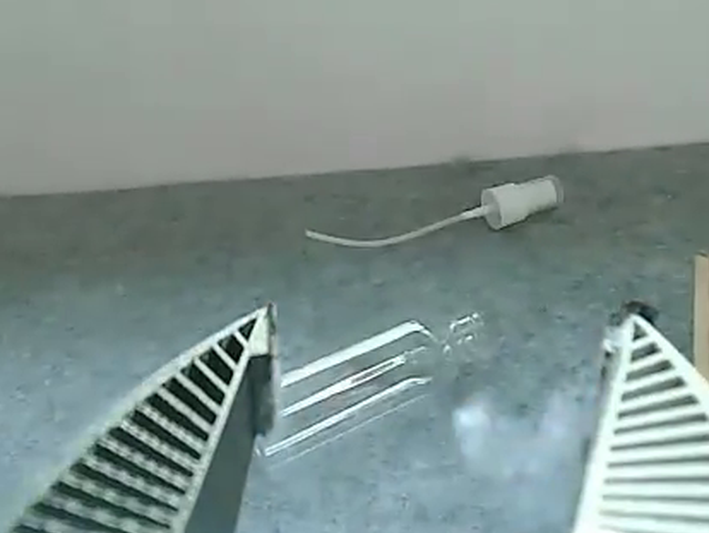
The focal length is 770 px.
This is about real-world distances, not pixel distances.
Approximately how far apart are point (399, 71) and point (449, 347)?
187mm

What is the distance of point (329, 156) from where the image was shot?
509 mm

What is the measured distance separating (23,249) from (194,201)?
117 mm

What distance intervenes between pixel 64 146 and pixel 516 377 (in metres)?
0.359

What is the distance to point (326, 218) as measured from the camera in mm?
469

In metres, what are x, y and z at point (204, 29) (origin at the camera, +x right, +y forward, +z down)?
(-0.093, 0.468, -0.147)

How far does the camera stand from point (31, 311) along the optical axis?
0.442m

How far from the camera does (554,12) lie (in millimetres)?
438

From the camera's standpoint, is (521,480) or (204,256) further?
(204,256)

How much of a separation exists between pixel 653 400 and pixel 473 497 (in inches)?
8.19

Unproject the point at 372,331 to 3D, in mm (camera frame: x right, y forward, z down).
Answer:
(9, 382, 32)

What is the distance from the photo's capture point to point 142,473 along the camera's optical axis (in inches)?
3.71

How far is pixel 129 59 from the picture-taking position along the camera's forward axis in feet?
1.593

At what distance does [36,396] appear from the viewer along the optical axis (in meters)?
0.382

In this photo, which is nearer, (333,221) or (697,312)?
(697,312)

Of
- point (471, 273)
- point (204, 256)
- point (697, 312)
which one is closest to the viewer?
point (697, 312)

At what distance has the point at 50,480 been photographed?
3.54 inches

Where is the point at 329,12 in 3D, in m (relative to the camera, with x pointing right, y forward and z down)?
(-0.014, 0.452, -0.151)

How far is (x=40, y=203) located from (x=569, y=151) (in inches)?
14.39

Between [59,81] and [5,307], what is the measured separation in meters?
0.159

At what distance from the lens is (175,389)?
11.0 cm

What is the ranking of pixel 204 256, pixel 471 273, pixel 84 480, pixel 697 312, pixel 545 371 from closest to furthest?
pixel 84 480
pixel 697 312
pixel 545 371
pixel 471 273
pixel 204 256

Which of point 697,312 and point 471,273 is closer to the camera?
point 697,312
